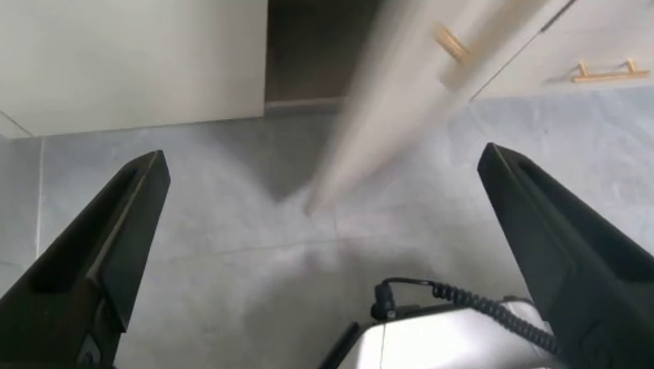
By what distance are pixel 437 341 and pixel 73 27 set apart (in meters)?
0.567

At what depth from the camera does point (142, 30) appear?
463 mm

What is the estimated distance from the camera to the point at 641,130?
98.1 cm

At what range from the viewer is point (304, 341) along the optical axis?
73.1 cm

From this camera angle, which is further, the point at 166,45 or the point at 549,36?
the point at 549,36

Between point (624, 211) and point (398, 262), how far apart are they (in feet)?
1.671

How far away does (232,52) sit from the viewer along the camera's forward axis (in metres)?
0.536

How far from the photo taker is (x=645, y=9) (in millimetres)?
604

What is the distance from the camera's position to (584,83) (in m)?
0.775

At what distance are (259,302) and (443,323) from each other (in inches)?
12.86

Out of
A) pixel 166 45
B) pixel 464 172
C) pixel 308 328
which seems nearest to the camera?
pixel 166 45

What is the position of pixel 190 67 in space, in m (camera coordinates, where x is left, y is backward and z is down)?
(0.182, -0.550, -0.155)

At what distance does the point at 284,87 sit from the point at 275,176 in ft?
0.580

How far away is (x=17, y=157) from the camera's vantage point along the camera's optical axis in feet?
2.138

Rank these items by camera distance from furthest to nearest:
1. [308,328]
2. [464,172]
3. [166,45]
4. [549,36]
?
[464,172]
[308,328]
[549,36]
[166,45]

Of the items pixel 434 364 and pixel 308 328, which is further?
pixel 308 328

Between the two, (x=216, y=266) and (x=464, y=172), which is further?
(x=464, y=172)

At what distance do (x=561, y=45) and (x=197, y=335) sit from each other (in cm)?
73.4

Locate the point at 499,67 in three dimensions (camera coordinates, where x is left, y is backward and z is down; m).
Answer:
(-0.276, -0.705, -0.188)

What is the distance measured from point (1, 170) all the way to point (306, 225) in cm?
50.7

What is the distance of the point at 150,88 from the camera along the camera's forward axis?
1.907 feet

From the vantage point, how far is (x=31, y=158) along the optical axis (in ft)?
2.268

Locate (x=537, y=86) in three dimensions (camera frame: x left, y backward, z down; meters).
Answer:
(-0.372, -0.783, -0.175)
